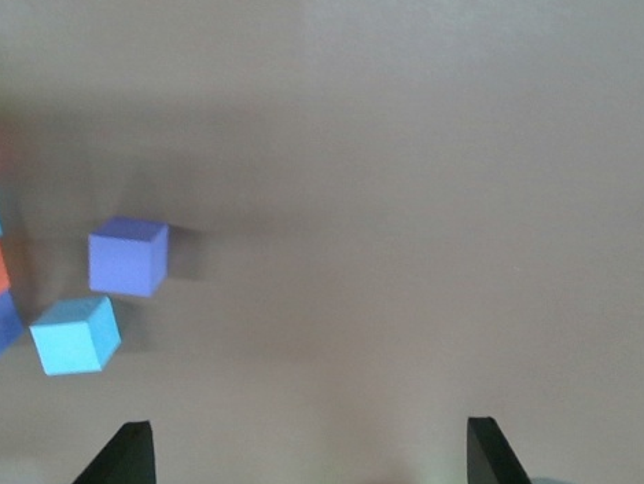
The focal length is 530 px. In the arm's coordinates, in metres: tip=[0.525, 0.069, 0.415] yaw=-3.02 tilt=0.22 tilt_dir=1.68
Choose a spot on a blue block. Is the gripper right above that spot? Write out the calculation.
Blue block: at (131, 246)
Going straight down, the gripper lands at: (332, 161)
Error right in the picture ≈ -0.199 m
Error up in the picture ≈ -0.068 m
Picture right, in the arm's axes = (cos(yaw), sin(yaw)) = (cos(-3.02), sin(-3.02)) = (-0.993, -0.121)
Picture up, in the arm's axes = (-sin(yaw), cos(yaw)) = (0.121, -0.993)
Move = error right × picture right + error up × picture up = -0.199 × (-0.993, -0.121) + (-0.068) × (0.121, -0.993) = (0.189, 0.092) m
New position = tip + move = (0.525, 0.069) + (0.189, 0.092) = (0.714, 0.161) m
Length of the move = √(0.189² + 0.092²) = 0.210 m
Lined up (within 0.02 m)? 0.210 ≥ 0.02, so no
